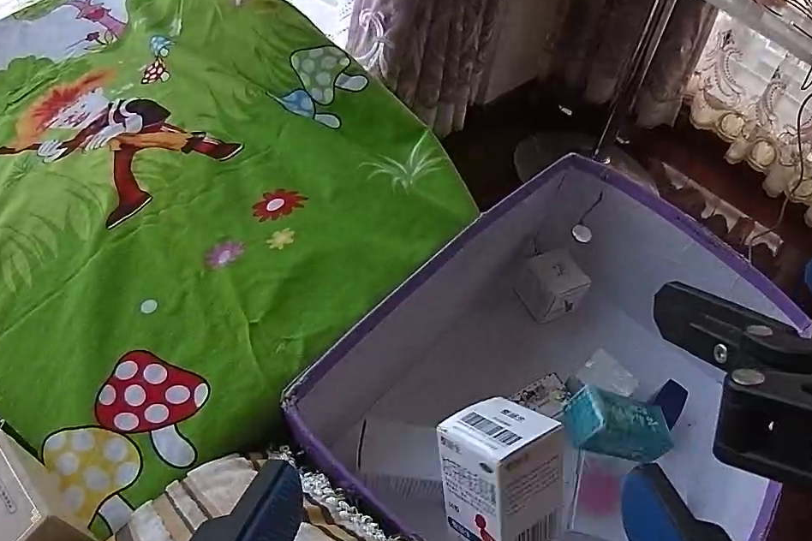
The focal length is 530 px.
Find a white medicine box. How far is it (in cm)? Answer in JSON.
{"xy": [552, 285], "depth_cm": 41.5}
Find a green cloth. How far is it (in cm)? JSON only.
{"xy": [8, 265], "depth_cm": 25.7}
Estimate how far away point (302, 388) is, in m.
0.25
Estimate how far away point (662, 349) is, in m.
0.45
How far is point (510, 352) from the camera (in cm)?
41.8
